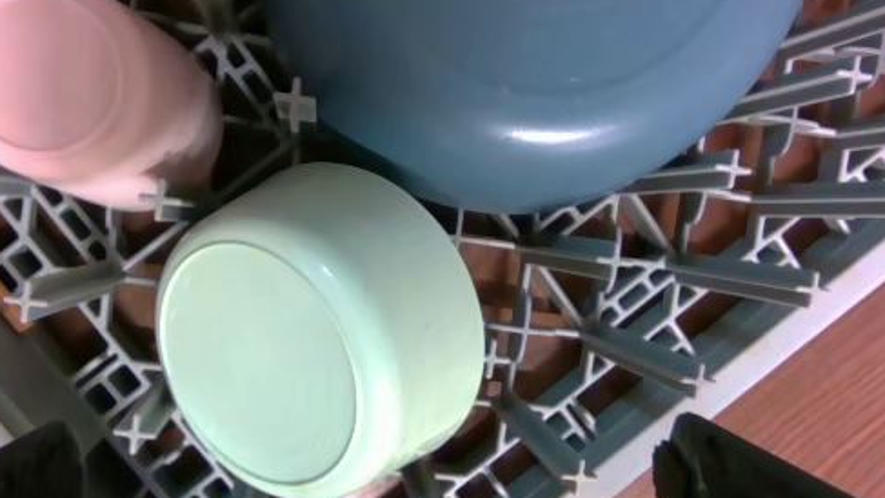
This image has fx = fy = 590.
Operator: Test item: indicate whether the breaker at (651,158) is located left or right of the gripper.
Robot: I can't tell, because I don't see any breaker.
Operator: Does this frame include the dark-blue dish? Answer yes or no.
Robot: yes
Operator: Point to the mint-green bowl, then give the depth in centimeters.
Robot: (322,348), 17.1 centimetres
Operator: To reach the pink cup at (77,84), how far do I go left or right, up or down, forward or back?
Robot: That's 7.9 centimetres left, 4.6 centimetres up and 9.5 centimetres forward.
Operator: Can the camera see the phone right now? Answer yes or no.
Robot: no
